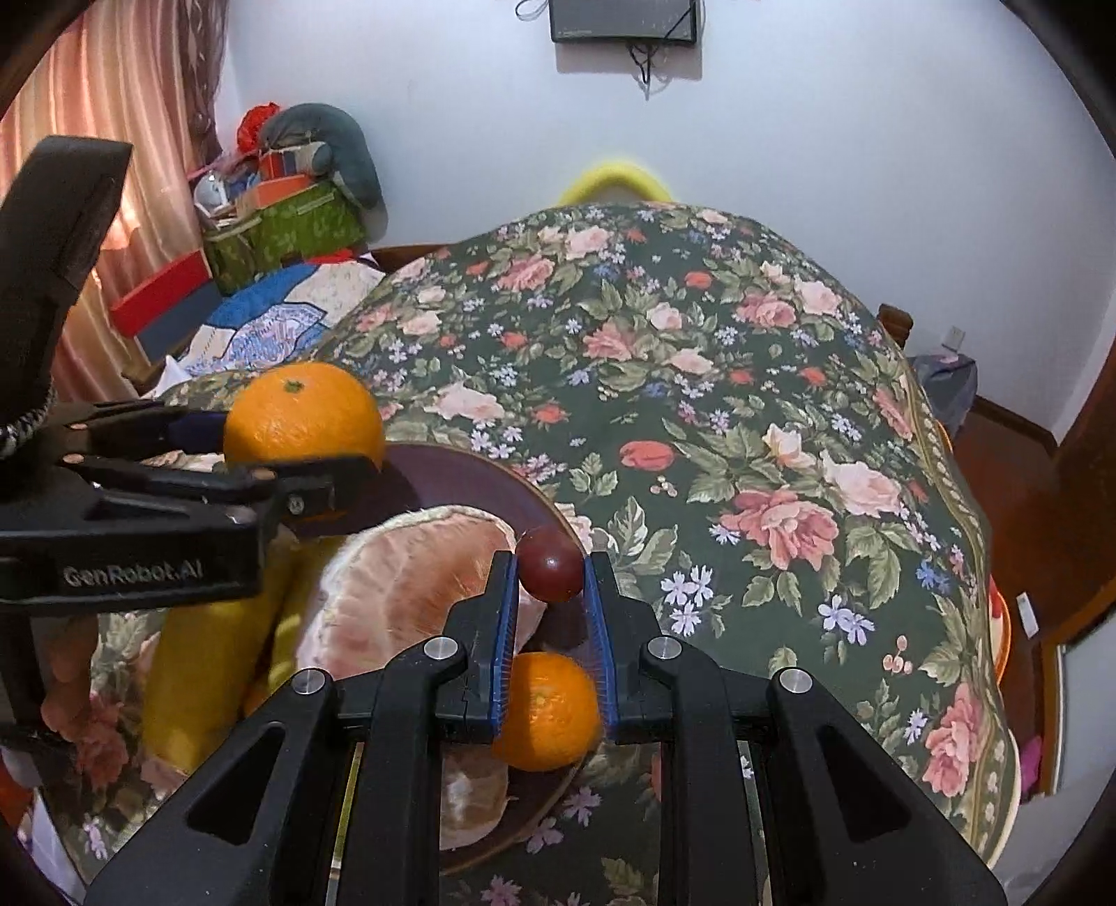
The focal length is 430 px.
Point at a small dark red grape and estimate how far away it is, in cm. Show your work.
Pixel: (552, 563)
Edge pixels: (549, 525), (549, 603)
Span in pixels = 603 - 525 = 78 px
Real span: about 2.2 cm
Depth = focal length * real span / span in pixels = 430 * 2.2 / 78 = 12.1 cm
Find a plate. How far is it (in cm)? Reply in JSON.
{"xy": [482, 481], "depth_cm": 18.9}
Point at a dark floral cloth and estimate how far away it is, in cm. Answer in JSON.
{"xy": [733, 419], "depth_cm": 25.7}
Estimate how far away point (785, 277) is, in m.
0.38
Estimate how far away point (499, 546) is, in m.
0.15
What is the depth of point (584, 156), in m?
1.05
